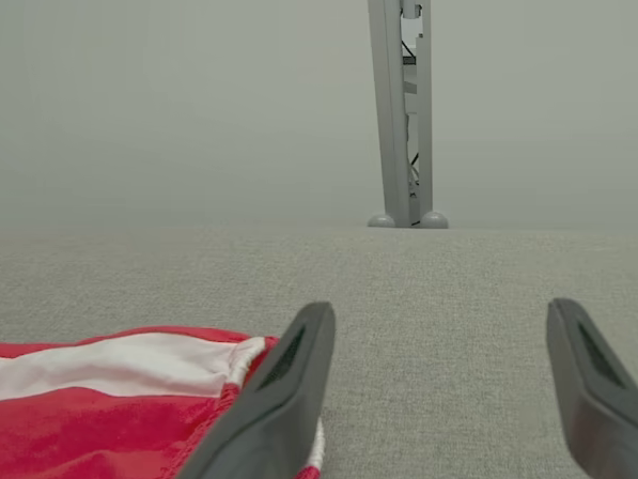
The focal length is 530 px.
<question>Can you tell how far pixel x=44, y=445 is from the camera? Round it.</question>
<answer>22 centimeters</answer>
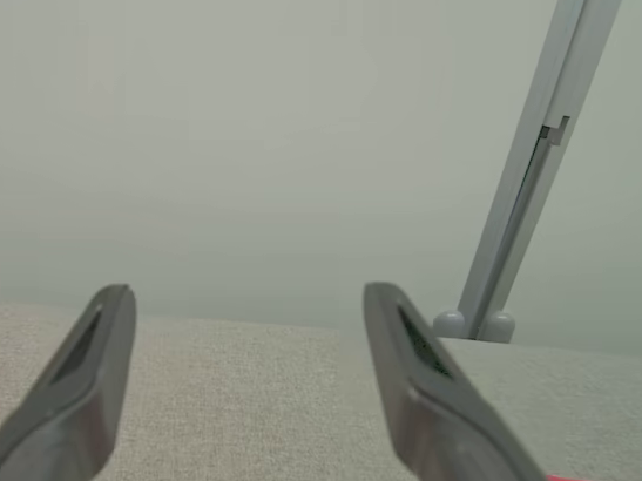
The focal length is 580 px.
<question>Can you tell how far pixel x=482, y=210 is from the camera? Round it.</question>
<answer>72 centimeters</answer>
